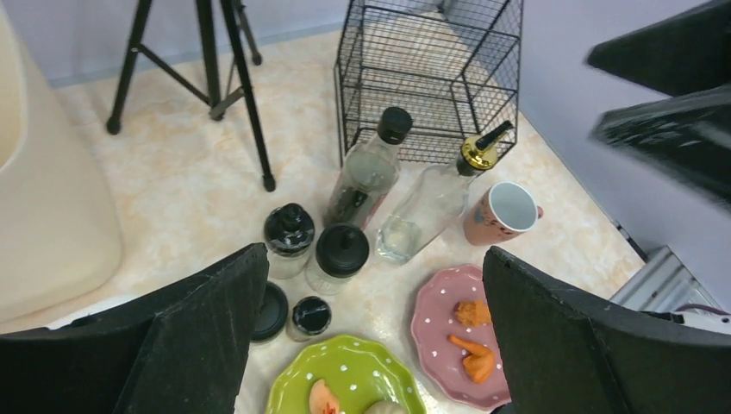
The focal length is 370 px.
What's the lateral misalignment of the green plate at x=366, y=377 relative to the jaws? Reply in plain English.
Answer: The left/right displacement of the green plate at x=366, y=377 relative to the tool tip is 0.006 m left.
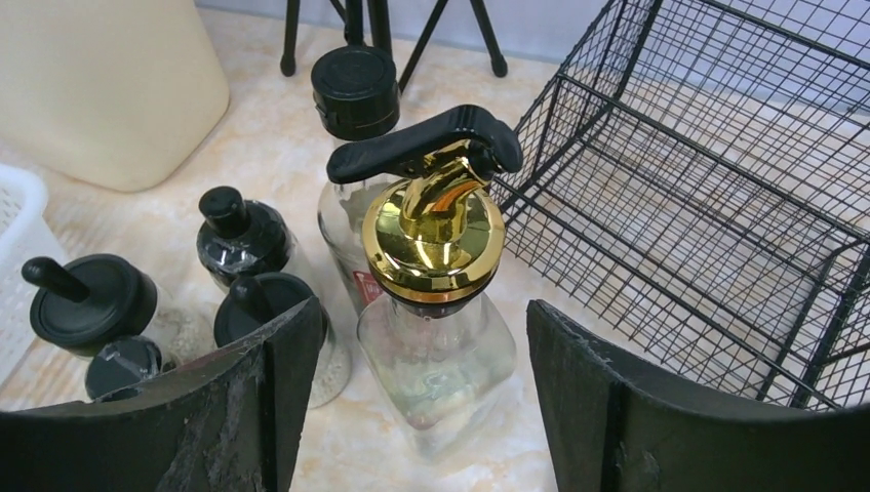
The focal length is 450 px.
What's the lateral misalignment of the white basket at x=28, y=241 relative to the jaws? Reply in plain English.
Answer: The left/right displacement of the white basket at x=28, y=241 relative to the tool tip is 0.283 m left.
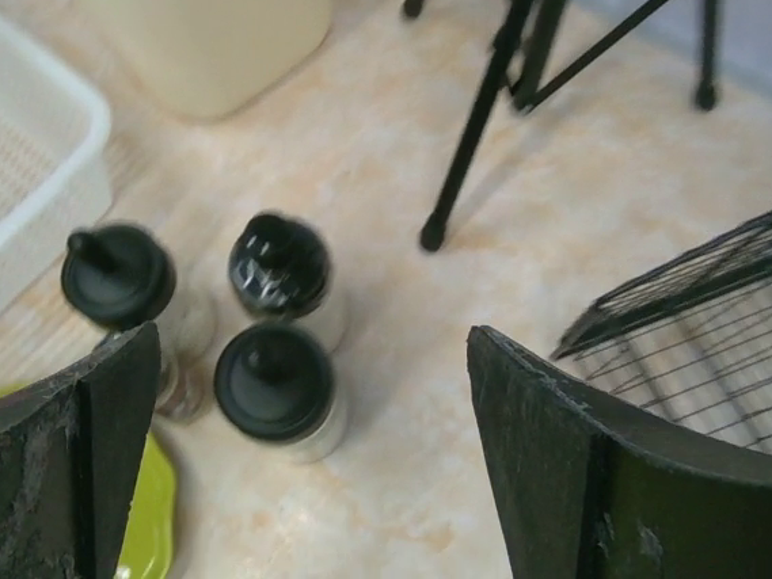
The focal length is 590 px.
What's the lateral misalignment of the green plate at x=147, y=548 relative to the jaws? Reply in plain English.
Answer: The left/right displacement of the green plate at x=147, y=548 relative to the tool tip is 0.109 m left.
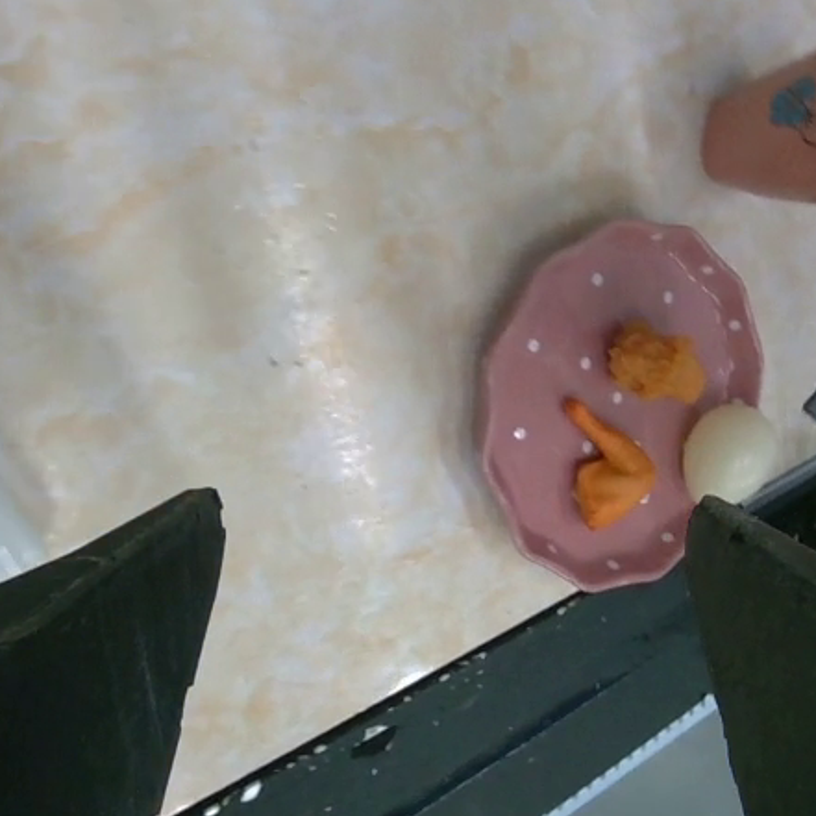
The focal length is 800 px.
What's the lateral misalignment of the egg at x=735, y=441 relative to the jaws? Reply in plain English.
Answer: The left/right displacement of the egg at x=735, y=441 relative to the tool tip is 0.156 m right.
